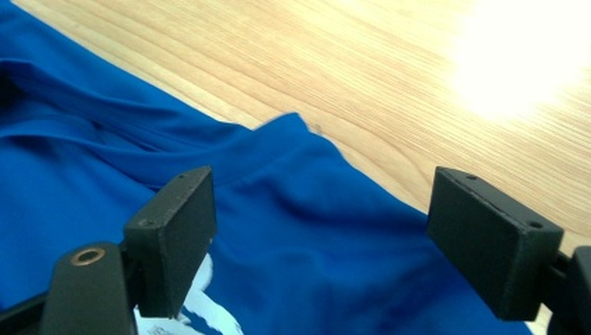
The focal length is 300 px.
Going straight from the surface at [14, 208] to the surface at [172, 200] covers 88 mm.
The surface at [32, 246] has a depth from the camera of 105 mm.
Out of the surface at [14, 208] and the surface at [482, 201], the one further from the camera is the surface at [14, 208].
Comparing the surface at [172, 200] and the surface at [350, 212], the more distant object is the surface at [350, 212].
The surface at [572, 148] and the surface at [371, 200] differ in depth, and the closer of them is the surface at [371, 200].
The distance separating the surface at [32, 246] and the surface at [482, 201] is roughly 142 mm.
